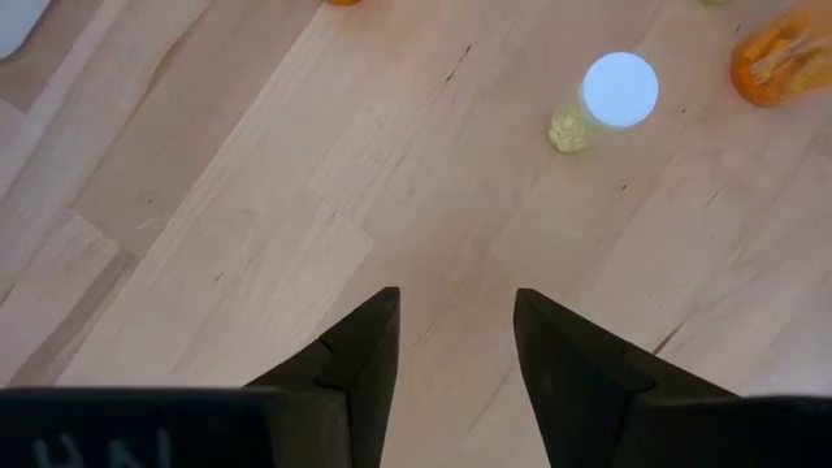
After a quarter turn to the left, which edge would the white cap at (619, 89) be closer to, the bottom or top?
Answer:
top
Seen from the camera, does reaching the white cap at (619, 89) from its right put the hand between the orange bottle at (781, 64) and the white cap at (619, 89)?
Answer:
yes
